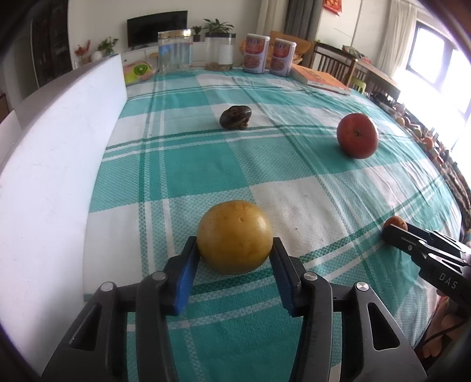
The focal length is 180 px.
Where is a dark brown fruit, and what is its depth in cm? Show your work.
Location: (235, 117)
Opposite edges: (219, 118), (250, 117)
Size in pixels = sqrt((250 - 219)**2 + (118 - 117)**2) = 31 px
Actual size ~ 3.8 cm
Distance from the camera = focal length * actual size / size in pixels = 180 * 3.8 / 31 = 22.1 cm
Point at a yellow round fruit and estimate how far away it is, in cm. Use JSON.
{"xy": [234, 236], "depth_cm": 9.4}
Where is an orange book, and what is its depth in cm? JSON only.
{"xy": [321, 78], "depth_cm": 43.7}
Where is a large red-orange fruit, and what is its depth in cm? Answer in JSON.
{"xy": [357, 136], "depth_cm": 19.1}
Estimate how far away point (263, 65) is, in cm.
40.5
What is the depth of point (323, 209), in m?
0.158
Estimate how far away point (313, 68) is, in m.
1.759
